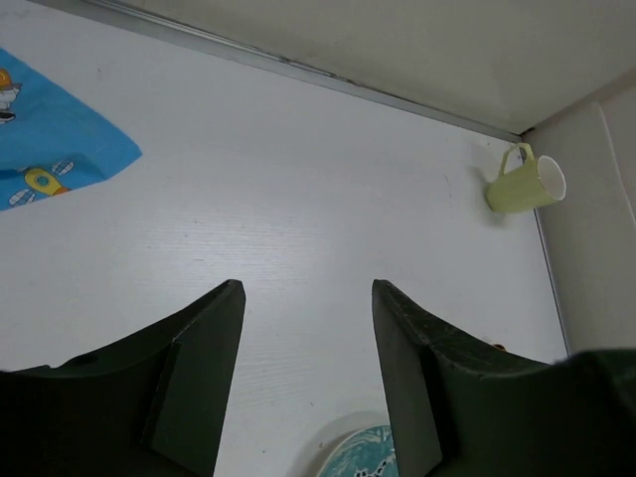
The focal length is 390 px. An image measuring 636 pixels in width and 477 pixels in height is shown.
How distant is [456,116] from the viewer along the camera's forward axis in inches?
30.02

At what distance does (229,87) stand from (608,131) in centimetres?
73.7

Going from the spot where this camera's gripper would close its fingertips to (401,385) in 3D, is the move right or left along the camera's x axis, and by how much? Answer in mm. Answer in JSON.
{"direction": "right", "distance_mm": 26}

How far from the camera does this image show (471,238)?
682mm

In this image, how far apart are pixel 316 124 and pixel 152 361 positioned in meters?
0.528

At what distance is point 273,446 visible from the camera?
41.7 centimetres

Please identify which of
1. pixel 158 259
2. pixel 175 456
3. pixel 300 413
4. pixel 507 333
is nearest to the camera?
pixel 175 456

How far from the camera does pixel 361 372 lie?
19.52 inches

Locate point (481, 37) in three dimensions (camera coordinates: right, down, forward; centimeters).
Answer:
(24.1, -31.1, 57.8)

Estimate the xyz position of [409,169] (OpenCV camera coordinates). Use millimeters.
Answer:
(147, -124, 642)

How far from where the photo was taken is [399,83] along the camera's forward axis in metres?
0.661

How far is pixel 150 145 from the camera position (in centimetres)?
42.8

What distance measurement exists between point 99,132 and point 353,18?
35.0 centimetres

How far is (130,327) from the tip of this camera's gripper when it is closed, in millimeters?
293

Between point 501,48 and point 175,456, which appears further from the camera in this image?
point 501,48

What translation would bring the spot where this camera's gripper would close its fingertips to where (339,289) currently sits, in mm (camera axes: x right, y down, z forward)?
(30, 43, 359)

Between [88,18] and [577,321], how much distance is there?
960 mm

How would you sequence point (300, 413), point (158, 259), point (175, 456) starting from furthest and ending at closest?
point (300, 413) → point (158, 259) → point (175, 456)

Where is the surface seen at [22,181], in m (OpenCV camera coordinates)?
(-0.277, -0.058, 0.357)

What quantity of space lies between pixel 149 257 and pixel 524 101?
74.7cm

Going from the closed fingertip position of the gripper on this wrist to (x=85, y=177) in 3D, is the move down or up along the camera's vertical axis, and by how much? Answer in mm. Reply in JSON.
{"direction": "up", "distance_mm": 83}

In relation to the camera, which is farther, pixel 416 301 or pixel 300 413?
pixel 416 301

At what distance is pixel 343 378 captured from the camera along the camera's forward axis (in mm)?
481

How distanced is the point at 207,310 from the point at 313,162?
17.86 inches

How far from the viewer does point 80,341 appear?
35.0 cm

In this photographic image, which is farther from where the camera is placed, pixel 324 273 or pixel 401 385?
pixel 324 273

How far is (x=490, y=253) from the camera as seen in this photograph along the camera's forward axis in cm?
70.0
